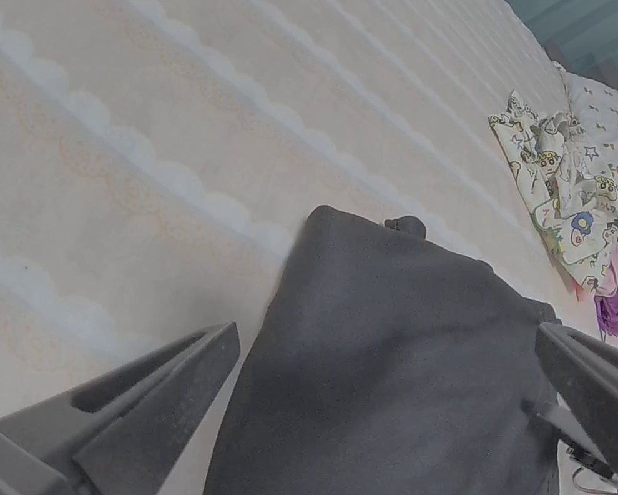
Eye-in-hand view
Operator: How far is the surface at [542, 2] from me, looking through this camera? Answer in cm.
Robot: 91.9
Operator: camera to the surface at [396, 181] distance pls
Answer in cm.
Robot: 24.0
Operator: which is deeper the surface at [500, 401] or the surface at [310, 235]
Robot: surface at [500, 401]
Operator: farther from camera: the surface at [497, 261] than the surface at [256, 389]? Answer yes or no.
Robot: Yes
